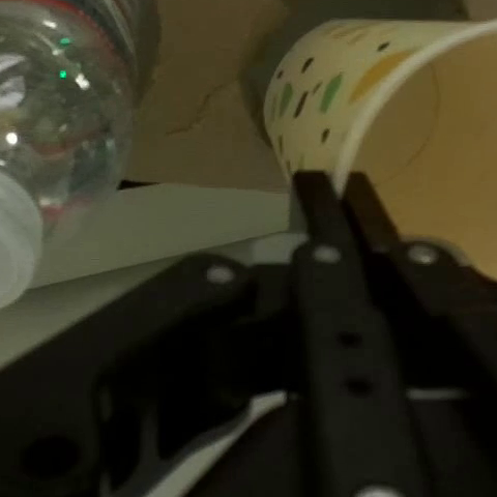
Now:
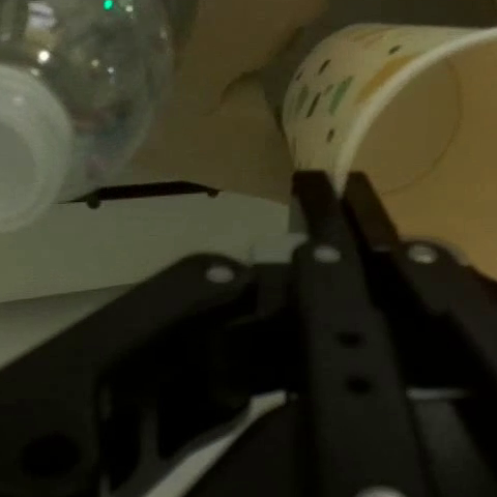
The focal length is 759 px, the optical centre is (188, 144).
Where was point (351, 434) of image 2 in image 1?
on the gripper
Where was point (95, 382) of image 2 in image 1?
on the gripper
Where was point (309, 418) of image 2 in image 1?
on the gripper
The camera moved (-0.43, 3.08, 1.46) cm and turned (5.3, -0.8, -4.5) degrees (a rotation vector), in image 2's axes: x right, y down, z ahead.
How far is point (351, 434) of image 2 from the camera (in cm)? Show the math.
In image 1: it moves with the camera, so can't triangulate
Depth by eye: about 7.8 cm
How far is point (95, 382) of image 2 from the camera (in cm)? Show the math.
In image 1: it moves with the camera, so can't triangulate
Depth by eye: about 9.5 cm
